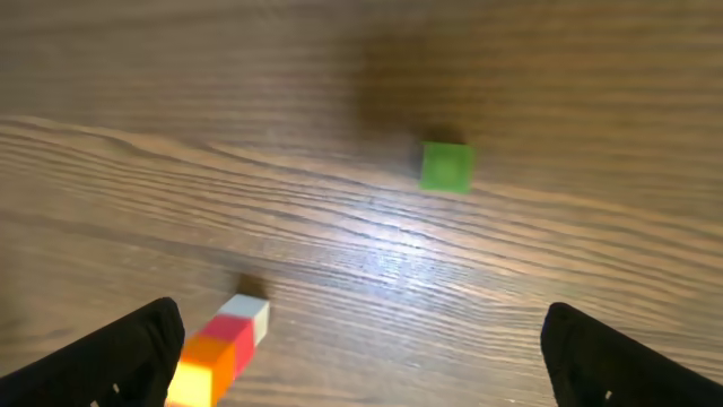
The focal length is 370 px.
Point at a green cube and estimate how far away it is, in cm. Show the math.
Pixel: (447, 165)
Endpoints: (422, 164), (472, 170)
Apparent size = √((472 − 422)² + (170 − 164)²) = 50 px
Real size ≈ 2.7 cm
Depth = focal length × real size / apparent size = 370 × 2.7 / 50 = 20.0 cm
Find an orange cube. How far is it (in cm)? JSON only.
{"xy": [201, 380], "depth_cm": 19.1}
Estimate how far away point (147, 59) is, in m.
0.25
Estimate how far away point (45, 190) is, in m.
0.28
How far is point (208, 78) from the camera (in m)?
0.24
